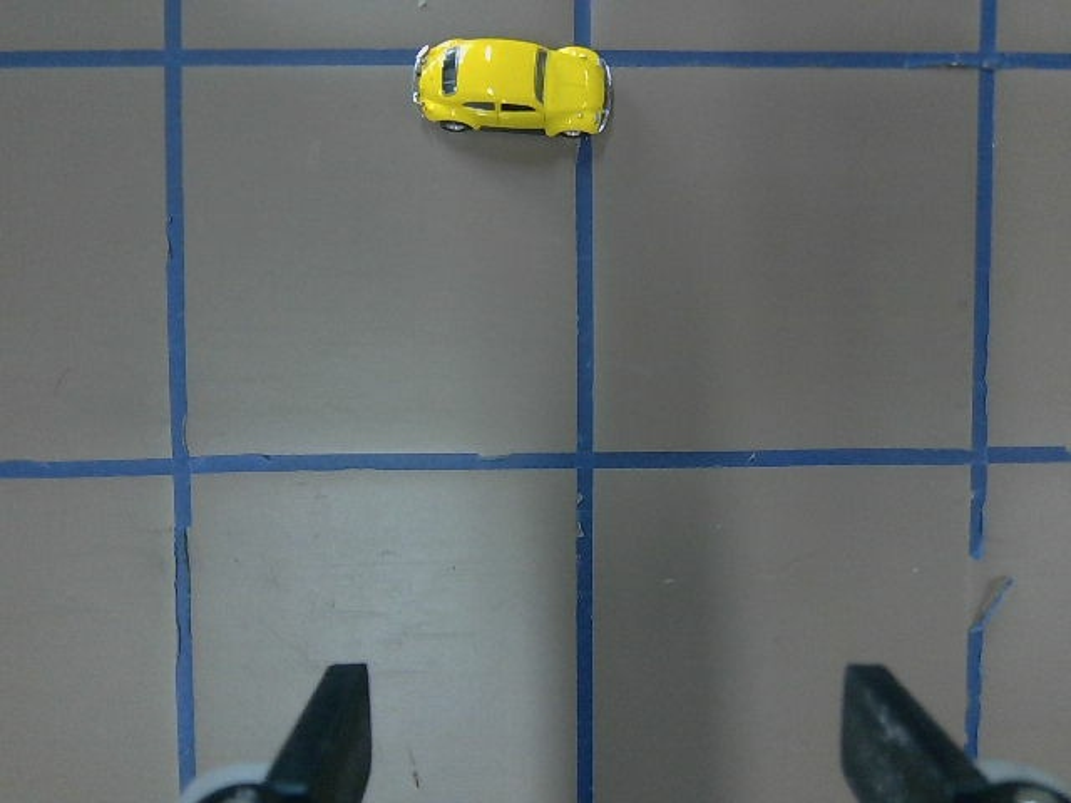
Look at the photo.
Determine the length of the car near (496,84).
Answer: 11.4 centimetres
